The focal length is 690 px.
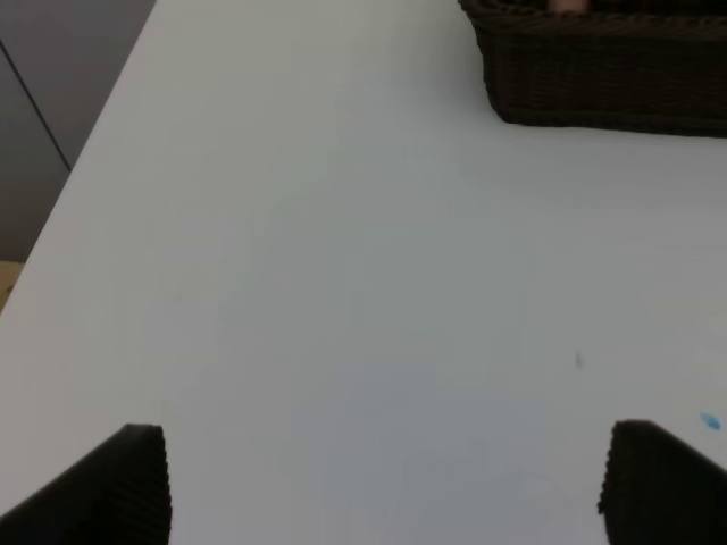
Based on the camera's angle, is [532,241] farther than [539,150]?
No

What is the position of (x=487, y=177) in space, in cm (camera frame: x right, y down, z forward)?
(7.9, -6.6, 46.4)

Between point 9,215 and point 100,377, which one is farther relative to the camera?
point 9,215

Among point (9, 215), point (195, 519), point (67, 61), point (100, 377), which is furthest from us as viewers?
point (9, 215)

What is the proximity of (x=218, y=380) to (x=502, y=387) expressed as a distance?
0.155 m

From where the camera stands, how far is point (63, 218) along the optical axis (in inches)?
17.43

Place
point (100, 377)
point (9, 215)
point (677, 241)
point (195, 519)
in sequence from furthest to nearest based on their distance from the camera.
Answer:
point (9, 215)
point (677, 241)
point (100, 377)
point (195, 519)

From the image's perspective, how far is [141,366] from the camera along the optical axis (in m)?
0.382

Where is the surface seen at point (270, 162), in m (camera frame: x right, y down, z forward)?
(-0.068, -0.078, 0.471)

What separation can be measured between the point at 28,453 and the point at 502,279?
0.903 ft

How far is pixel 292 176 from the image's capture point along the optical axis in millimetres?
464

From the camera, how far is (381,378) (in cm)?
37.8

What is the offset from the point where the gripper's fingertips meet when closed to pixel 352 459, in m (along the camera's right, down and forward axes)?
(-0.013, 0.063, 0.228)

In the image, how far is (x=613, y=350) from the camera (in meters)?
0.387

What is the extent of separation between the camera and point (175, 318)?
1.311 feet

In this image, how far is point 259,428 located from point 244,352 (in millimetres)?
47

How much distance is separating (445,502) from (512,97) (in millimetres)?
270

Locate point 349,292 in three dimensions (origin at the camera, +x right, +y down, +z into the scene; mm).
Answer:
(-13, 10, 410)

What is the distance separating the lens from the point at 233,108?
1.649 feet

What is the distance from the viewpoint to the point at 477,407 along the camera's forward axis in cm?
36.8

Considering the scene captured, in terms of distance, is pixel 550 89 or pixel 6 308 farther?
pixel 550 89

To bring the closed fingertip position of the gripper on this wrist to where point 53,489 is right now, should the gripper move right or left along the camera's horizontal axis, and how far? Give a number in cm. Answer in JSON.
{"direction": "left", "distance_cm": 4.6}

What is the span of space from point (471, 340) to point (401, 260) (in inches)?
2.69

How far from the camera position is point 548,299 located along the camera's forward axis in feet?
1.337

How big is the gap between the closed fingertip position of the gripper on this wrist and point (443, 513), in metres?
0.231

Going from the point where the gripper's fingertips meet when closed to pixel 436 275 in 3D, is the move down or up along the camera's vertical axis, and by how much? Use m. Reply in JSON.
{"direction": "up", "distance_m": 0.031}

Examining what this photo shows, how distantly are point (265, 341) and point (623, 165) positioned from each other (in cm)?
26.9
